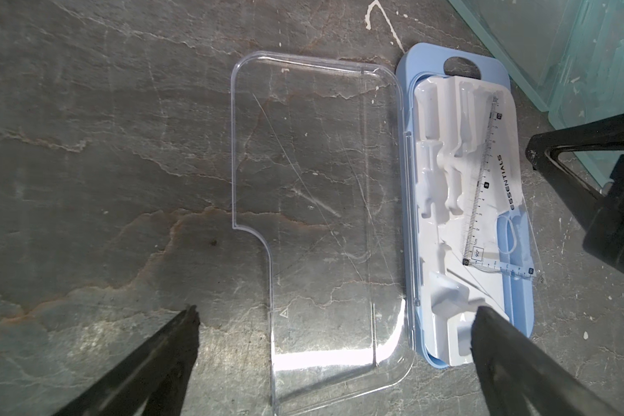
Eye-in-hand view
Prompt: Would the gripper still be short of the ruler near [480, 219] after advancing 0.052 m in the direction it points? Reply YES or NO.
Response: YES.

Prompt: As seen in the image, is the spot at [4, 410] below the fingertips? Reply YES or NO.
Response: YES.

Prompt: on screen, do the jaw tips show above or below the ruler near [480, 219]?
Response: Below.

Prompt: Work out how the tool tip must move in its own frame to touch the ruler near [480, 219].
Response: Right: 0.100 m, then down: 0.028 m, then forward: 0.096 m.

